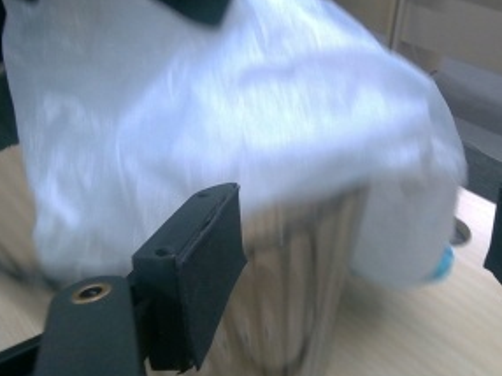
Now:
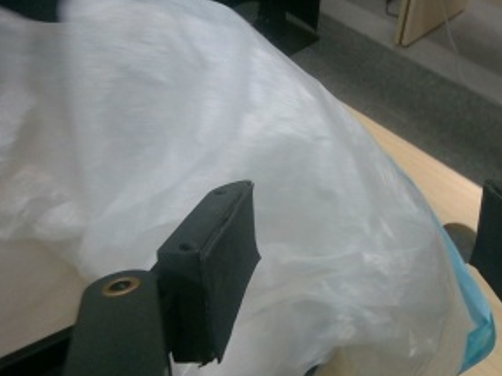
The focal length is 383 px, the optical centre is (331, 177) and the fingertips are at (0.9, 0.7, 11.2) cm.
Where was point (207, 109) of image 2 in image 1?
[285, 44]
